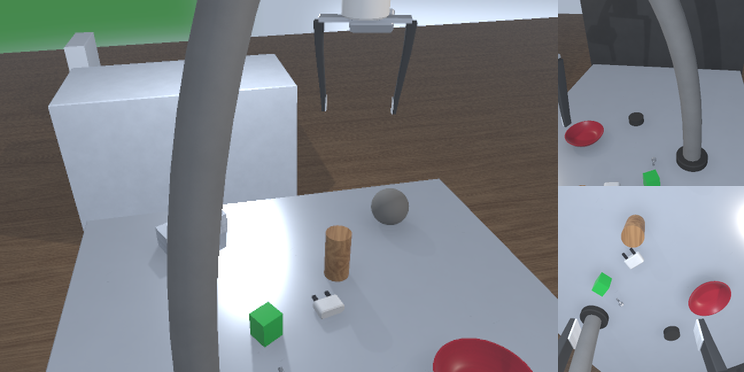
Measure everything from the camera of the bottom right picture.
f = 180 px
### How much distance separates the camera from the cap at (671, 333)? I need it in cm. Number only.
53.7

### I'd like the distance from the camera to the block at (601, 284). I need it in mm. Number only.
403

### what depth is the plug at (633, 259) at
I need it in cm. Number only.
39.5

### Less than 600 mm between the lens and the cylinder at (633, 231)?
yes

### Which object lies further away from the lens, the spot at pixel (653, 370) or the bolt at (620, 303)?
spot at pixel (653, 370)

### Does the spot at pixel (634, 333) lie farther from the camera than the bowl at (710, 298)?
yes

